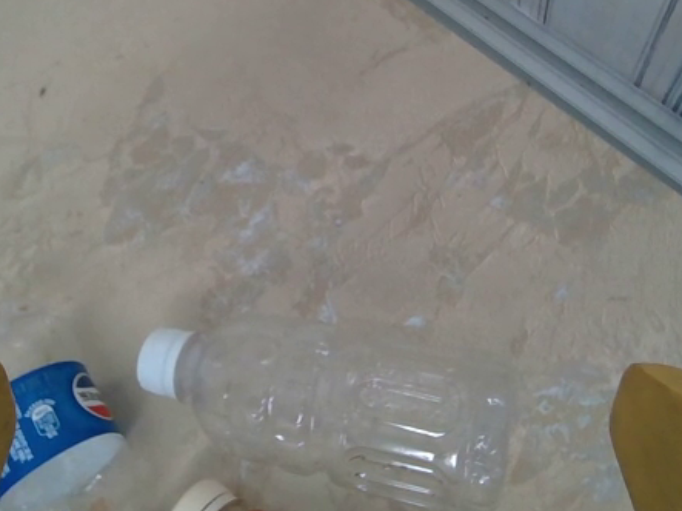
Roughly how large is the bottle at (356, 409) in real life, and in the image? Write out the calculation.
Physical size ≈ 16.1 cm
Edges: (139, 356), (507, 446)
Apparent size = √((507 − 139)² + (446 − 356)²) = 379 px
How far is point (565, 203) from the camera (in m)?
0.307
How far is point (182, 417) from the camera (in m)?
0.305
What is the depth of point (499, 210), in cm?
31.4
